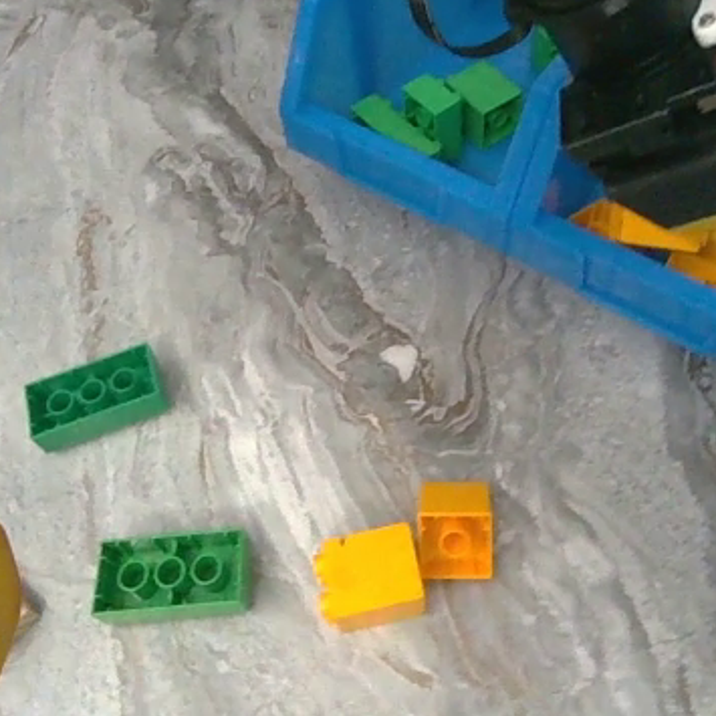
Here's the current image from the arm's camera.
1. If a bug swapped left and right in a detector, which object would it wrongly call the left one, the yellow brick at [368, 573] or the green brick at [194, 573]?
The yellow brick
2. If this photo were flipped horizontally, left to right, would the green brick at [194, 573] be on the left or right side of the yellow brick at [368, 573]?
Right
